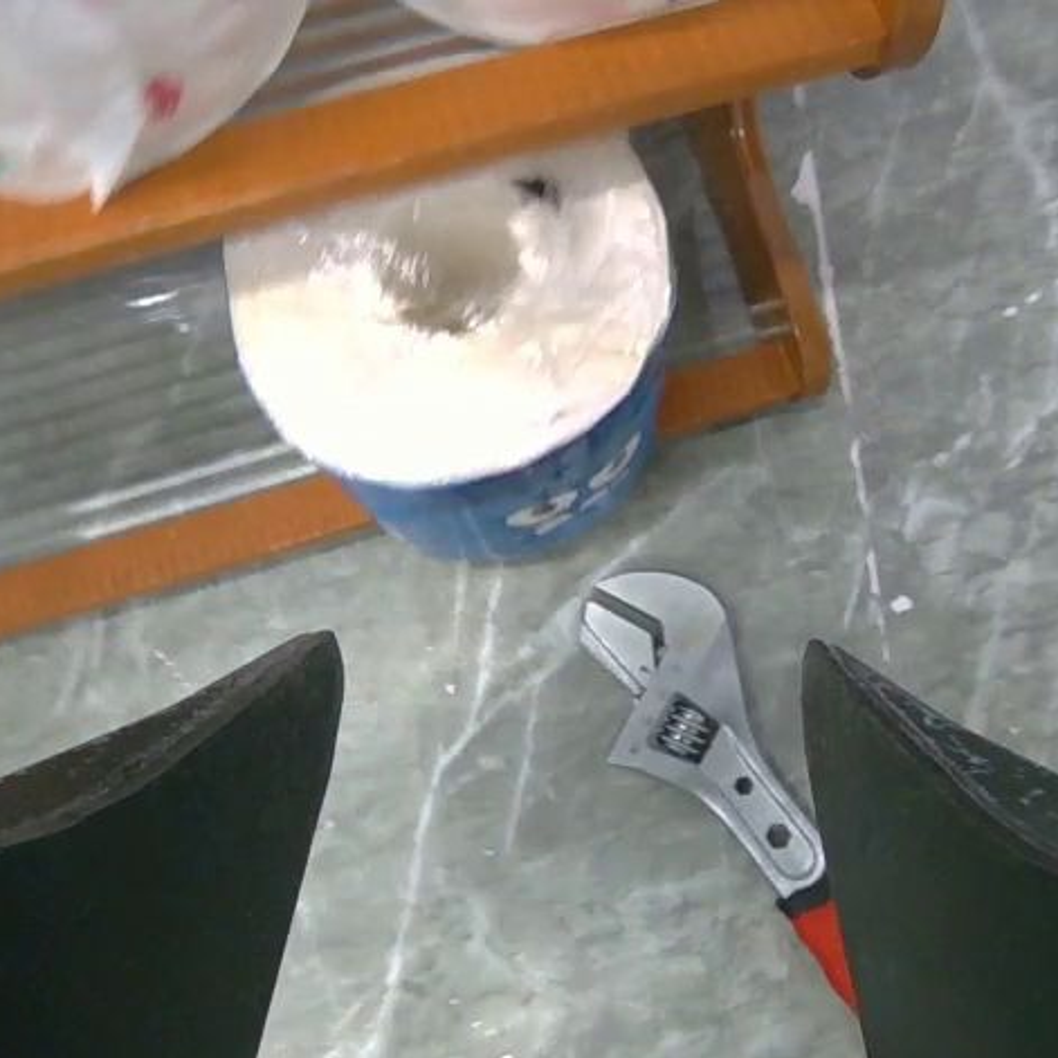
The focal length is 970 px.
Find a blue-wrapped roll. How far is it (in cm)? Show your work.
Pixel: (445, 338)
Endpoints: (272, 426), (670, 315)
Size in the image = √((670 - 272)² + (426 - 315)²) = 413 px
Actual size ≈ 9.5 cm
Distance from the camera = focal length · actual size / size in the image = 970 · 9.5 / 413 = 22.3 cm
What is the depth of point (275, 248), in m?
0.225
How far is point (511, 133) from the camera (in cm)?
20.0
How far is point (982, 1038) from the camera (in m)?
0.078
